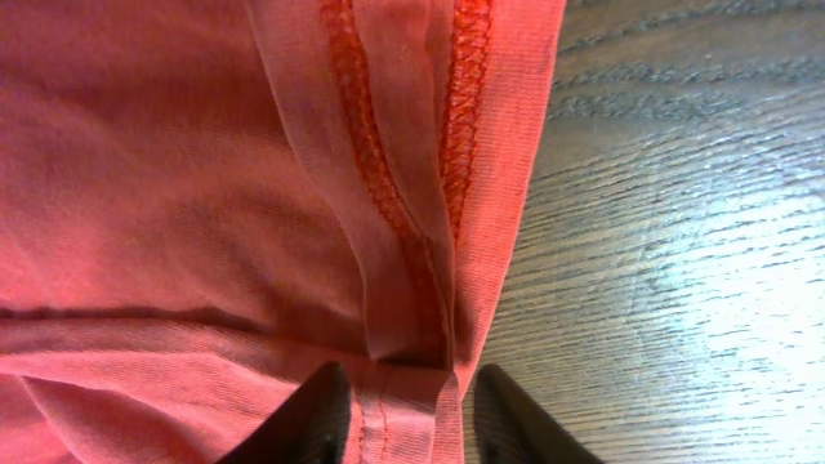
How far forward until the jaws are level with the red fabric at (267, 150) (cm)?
2.1 cm

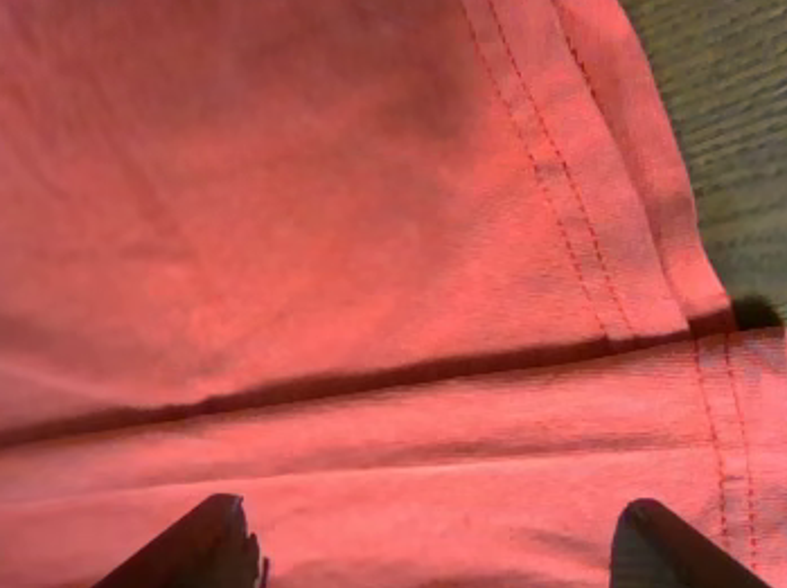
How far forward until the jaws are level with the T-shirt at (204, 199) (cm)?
12.2 cm

